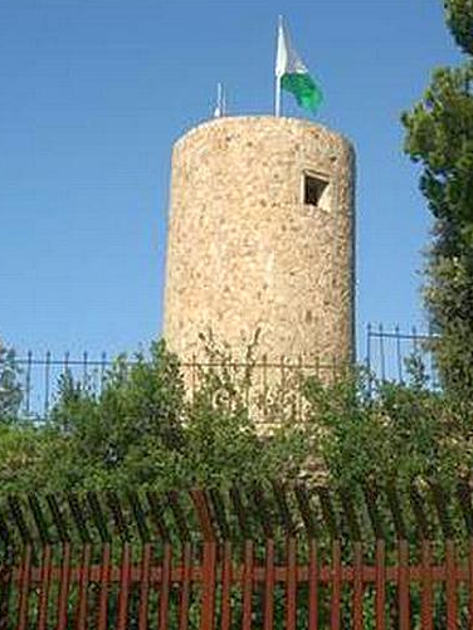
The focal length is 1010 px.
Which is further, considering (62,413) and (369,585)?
(62,413)

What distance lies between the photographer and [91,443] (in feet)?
38.1

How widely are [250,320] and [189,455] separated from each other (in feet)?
11.8

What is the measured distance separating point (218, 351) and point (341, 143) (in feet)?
14.0

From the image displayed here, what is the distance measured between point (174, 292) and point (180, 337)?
28.9 inches

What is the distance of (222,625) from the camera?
4536 millimetres

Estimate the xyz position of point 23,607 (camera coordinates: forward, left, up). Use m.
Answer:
(4.98, 1.05, -1.44)

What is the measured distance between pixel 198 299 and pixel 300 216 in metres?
1.97

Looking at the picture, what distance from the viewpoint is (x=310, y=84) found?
17.6 meters

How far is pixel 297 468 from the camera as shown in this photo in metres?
11.6

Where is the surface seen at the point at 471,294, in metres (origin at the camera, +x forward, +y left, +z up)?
(16.56, -3.87, 0.33)

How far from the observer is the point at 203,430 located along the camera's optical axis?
456 inches

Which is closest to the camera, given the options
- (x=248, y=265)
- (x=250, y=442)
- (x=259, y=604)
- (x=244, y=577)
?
(x=244, y=577)

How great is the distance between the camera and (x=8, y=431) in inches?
509

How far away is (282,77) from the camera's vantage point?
57.1 ft

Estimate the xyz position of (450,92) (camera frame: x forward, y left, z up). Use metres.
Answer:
(13.28, -2.85, 2.95)

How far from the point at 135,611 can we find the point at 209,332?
19.1 ft

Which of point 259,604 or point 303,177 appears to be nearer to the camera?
point 259,604

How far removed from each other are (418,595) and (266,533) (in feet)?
17.7

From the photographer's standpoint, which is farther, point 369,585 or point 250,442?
point 250,442

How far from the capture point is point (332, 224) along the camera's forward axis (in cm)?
1544

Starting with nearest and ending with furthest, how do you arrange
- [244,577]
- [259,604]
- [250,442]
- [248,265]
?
[244,577], [259,604], [250,442], [248,265]

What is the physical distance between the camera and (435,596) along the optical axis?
985cm
